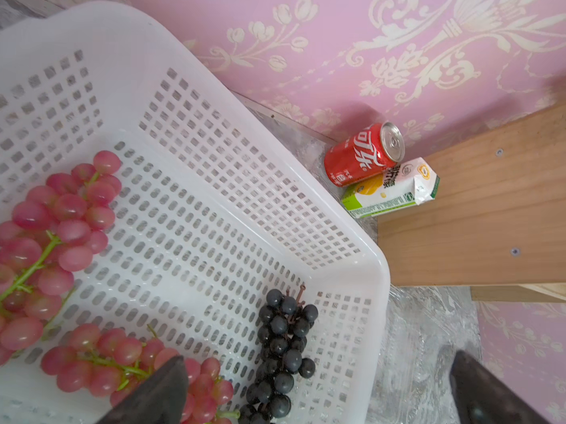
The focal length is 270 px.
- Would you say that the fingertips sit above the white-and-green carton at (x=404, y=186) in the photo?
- no
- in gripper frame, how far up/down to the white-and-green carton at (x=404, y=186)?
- down 0.047 m
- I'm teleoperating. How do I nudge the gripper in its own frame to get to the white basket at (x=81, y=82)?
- left 0.168 m, up 0.080 m, forward 0.146 m
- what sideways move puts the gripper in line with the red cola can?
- right 0.070 m
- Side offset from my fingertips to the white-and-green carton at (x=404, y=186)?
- right 0.115 m
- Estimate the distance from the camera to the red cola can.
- roughly 0.361 m
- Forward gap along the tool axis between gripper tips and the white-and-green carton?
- roughly 0.281 m
